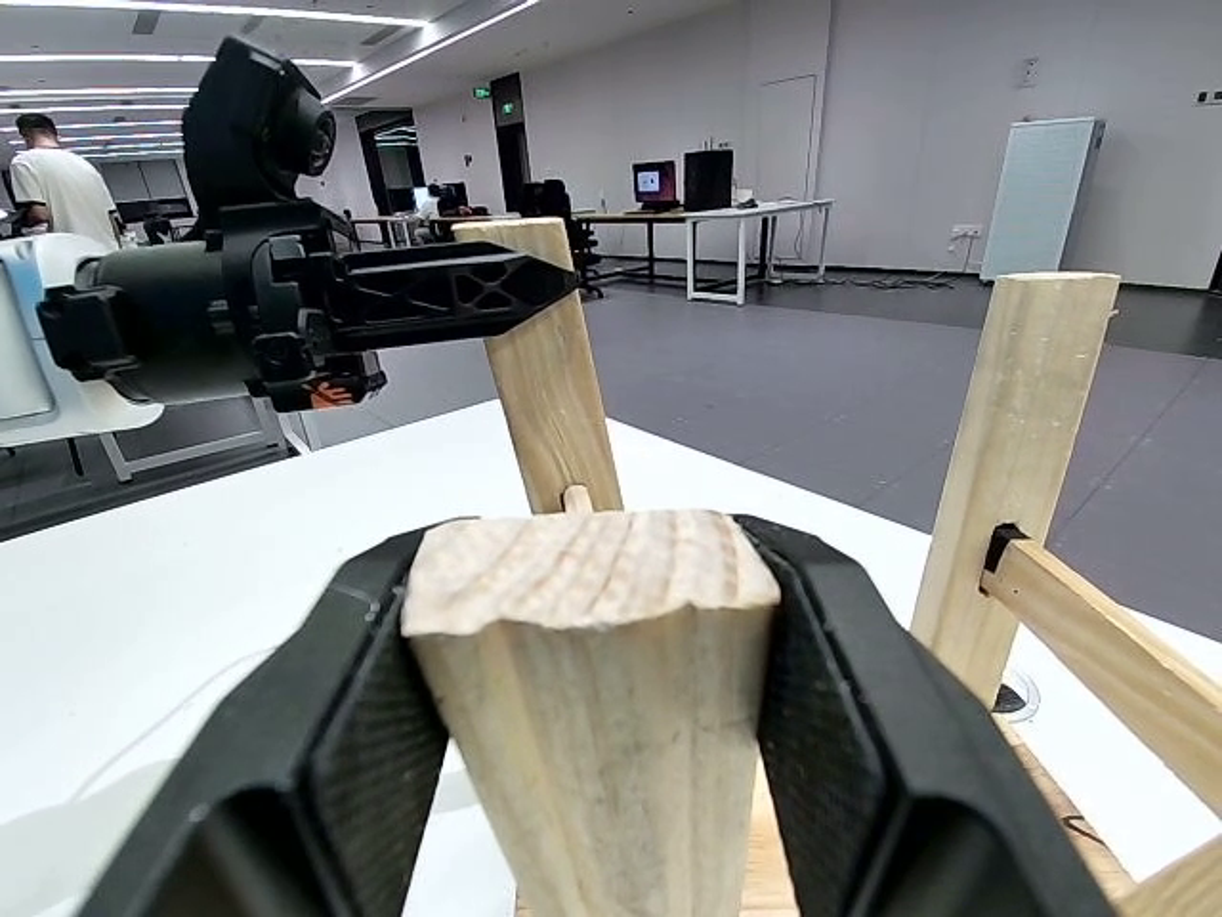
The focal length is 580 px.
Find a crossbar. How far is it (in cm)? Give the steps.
Position in the image: (1098, 619)
Edge pixels: (1099, 697), (1158, 637)
Size in the image = √((1158 - 1099)² + (697 - 637)²) = 84 px
Actual size ≈ 2.3 cm
Distance from the camera = focal length · actual size / size in the image = 580 · 2.3 / 84 = 15.9 cm
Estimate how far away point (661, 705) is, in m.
0.072
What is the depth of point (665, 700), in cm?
7.2
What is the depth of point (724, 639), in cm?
6.9
